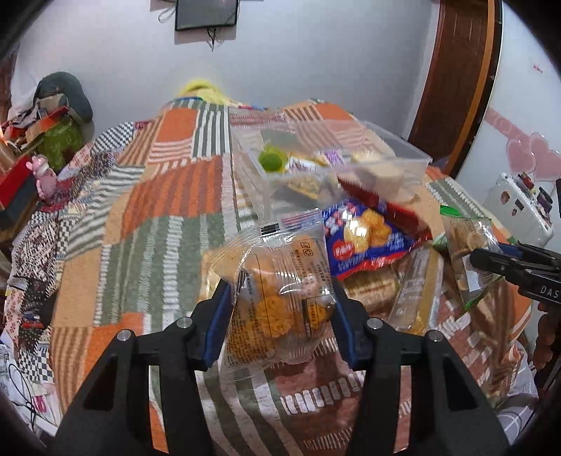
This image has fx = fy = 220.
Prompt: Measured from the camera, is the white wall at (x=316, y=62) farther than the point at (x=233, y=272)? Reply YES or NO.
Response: YES.

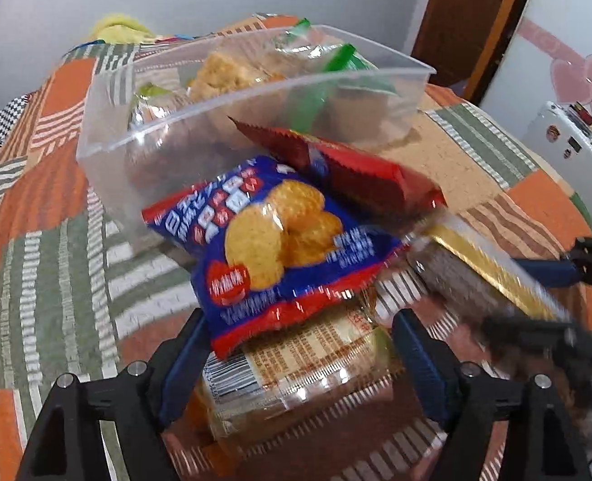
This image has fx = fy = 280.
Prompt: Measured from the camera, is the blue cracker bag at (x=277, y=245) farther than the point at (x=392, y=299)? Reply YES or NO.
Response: NO.

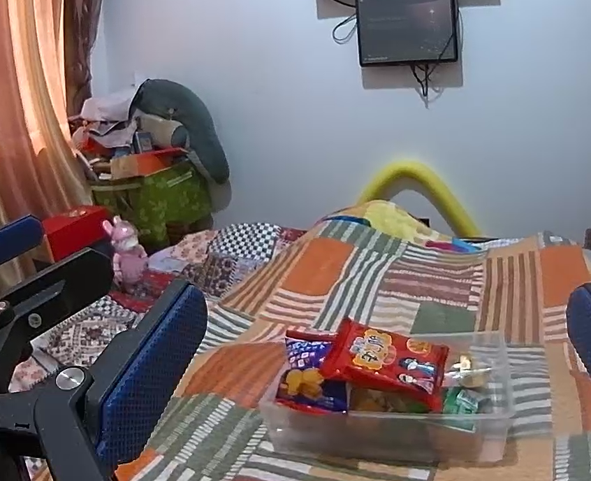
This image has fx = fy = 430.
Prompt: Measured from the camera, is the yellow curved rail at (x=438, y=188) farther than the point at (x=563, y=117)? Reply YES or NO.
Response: YES.

